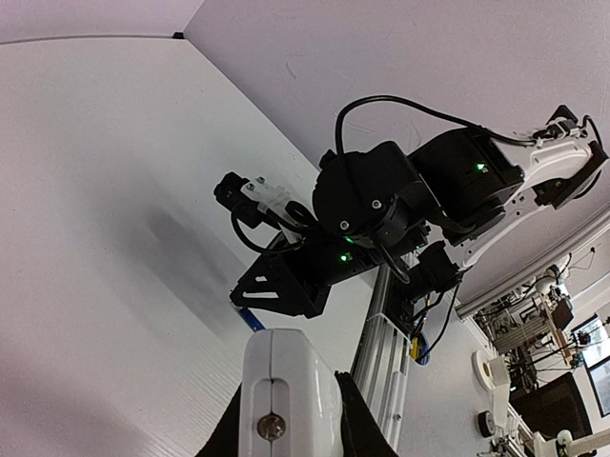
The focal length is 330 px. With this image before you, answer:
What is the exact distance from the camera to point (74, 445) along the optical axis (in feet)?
0.539

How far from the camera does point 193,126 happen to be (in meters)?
0.508

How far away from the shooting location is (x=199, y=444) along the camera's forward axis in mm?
232

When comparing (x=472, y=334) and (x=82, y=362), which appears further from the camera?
(x=472, y=334)

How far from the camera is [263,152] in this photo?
609mm

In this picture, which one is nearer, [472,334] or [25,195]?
[25,195]

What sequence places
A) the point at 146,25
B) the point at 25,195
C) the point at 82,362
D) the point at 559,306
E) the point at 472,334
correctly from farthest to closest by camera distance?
the point at 559,306, the point at 472,334, the point at 146,25, the point at 25,195, the point at 82,362

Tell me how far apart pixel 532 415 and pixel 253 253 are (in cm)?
169.1

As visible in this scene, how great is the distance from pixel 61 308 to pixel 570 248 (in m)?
0.950

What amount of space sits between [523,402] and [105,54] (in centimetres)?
203.8

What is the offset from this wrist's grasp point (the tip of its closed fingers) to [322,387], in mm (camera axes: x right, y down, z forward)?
(6, -18, -30)

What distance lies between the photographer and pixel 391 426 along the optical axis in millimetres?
379

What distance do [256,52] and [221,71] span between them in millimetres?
106

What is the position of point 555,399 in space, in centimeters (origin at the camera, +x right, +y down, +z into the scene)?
(126.7, 86.0, 106.4)

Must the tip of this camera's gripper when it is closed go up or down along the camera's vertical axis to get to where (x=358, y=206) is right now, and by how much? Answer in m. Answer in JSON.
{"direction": "up", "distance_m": 0.063}

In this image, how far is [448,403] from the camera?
0.509 metres

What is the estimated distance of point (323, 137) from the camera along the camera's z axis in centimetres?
72.5

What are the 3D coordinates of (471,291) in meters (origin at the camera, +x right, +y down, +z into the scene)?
(0.462, 0.180, 0.758)

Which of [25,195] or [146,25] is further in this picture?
[146,25]

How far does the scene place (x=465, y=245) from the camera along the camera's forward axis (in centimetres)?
49.0

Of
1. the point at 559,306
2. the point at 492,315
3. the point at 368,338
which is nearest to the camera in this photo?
the point at 368,338

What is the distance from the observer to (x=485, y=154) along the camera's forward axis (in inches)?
8.84

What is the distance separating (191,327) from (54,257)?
151 mm

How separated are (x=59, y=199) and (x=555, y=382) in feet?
6.250

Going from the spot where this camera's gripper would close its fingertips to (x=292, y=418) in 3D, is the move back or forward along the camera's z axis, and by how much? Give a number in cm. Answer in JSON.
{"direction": "back", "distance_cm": 3.9}

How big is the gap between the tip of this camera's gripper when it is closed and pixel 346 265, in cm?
18.7

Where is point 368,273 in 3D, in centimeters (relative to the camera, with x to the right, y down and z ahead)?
(13.8, 9.5, 60.4)
